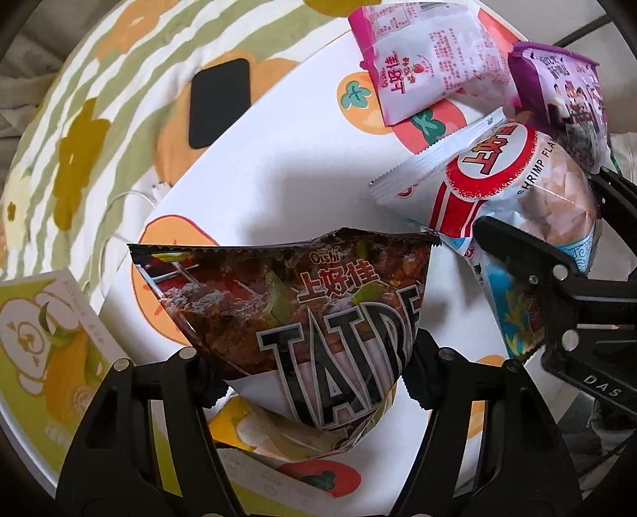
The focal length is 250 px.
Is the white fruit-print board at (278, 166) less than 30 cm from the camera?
Yes.
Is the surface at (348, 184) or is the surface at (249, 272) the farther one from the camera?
The surface at (348, 184).
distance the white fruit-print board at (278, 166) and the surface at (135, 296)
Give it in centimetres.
Approximately 13.7 cm.
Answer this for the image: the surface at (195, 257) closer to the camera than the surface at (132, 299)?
Yes.
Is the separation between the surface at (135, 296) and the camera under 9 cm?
No.
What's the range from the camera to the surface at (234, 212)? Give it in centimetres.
Approximately 13.8 cm.
